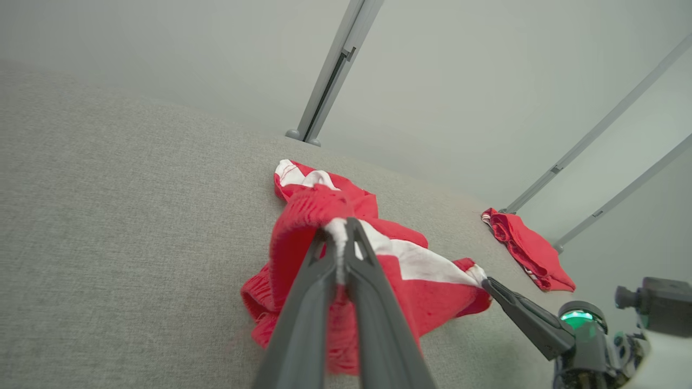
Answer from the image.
Q1. What depth would a depth sensor at the camera report for point (553,267) (cm)? Digits only.
A1. 49.8

Q2. What depth would a depth sensor at the camera report for point (591,220) (cm)? Digits only.
A2. 111.3

Q3. What depth would a depth sensor at the camera report for point (515,161) (cm)? Digits only.
A3. 105.4

Q4. What depth would a depth sensor at the camera report for point (112,148) (cm)? Digits only.
A4. 25.0

Q5. What depth would a depth sensor at the camera report for point (455,363) (cm)? Digits only.
A5. 26.0

Q6. What depth would a depth sensor at the camera report for point (541,212) (cm)? Digits only.
A6. 123.8

Q7. In this picture, how far from the camera is point (115,125) (cm)? Digits only.
A7. 27.8

Q8. What's the length of the vector from point (591,220) to point (115,125) (cm)? Digits only.
A8. 155.0

